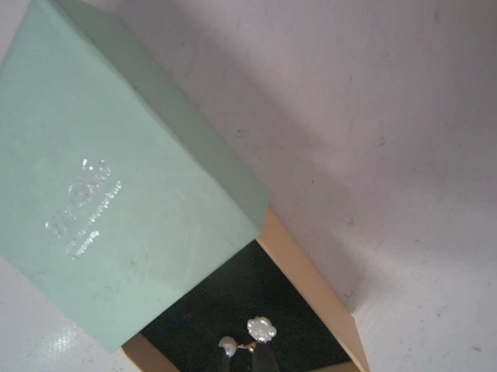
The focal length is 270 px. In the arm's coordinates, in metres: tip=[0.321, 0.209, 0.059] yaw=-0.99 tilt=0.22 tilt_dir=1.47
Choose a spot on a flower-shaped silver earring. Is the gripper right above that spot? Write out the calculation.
Flower-shaped silver earring: pixel (261, 328)
Where the gripper would land: (236, 290)
Offset right in the picture ≈ 0.012 m
Offset up in the picture ≈ -0.018 m
Picture right, in the arm's axes = (cos(yaw), sin(yaw)) = (cos(-0.99), sin(-0.99)) = (0.549, -0.836)
Picture up, in the arm's axes = (-sin(yaw), cos(yaw)) = (0.836, 0.549)
Move = offset right × picture right + offset up × picture up = 0.012 × (0.549, -0.836) + (-0.018) × (0.836, 0.549) = (-0.008, -0.020) m
Goal = tip + move = (0.321, 0.209) + (-0.008, -0.020) = (0.313, 0.189) m
Length of the move = √((-0.008)² + (-0.020)²) = 0.022 m
Lined up (within 0.02 m)? 0.022 ≥ 0.02, so no
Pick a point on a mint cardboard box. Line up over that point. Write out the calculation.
Mint cardboard box: pixel (89, 163)
Where the gripper would land: (236, 290)
Offset right in the picture ≈ -0.049 m
Offset up in the picture ≈ 0.061 m
Picture right, in the arm's axes = (cos(yaw), sin(yaw)) = (cos(-0.99), sin(-0.99)) = (0.549, -0.836)
Picture up, in the arm's axes = (-sin(yaw), cos(yaw)) = (0.836, 0.549)
Move = offset right × picture right + offset up × picture up = -0.049 × (0.549, -0.836) + 0.061 × (0.836, 0.549) = (0.024, 0.074) m
Goal = tip + move = (0.321, 0.209) + (0.024, 0.074) = (0.345, 0.283) m
Length of the move = √(0.024² + 0.074²) = 0.078 m
Lined up already (within 0.02 m)? 0.078 ≥ 0.02, so no
